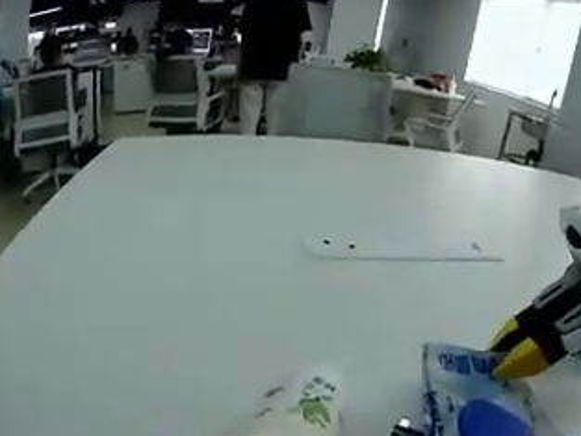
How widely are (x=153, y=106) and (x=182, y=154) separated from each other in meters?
2.054

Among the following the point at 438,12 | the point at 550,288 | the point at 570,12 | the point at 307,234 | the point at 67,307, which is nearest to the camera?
the point at 550,288

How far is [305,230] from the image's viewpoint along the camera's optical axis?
0.545 meters

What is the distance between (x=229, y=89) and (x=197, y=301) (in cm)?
280.7

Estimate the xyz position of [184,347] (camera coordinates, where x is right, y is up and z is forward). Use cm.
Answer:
(-9.8, -11.1, 33.0)

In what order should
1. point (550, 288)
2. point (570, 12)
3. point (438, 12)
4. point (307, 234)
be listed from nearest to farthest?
1. point (550, 288)
2. point (307, 234)
3. point (570, 12)
4. point (438, 12)

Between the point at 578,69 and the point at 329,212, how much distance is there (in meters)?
3.070

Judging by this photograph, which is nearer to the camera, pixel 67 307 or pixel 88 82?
pixel 67 307

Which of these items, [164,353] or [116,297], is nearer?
[164,353]

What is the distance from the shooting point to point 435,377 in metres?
0.259

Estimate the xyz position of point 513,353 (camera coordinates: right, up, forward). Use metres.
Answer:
(0.181, -0.108, 0.268)

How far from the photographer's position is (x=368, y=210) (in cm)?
62.4

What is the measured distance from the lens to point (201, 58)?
2.474 metres

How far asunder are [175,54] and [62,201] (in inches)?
83.02

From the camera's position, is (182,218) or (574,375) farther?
(182,218)

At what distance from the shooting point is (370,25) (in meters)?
5.359

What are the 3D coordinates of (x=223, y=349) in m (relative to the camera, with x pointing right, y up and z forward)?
(-0.062, -0.113, 0.330)

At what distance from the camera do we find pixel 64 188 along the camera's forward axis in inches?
26.54

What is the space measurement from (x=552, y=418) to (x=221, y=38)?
142.61 inches

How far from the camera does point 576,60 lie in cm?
239.1

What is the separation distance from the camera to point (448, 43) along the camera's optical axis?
4.526m

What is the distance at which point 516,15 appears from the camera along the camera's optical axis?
3.183m

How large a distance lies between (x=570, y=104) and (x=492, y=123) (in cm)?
106.6
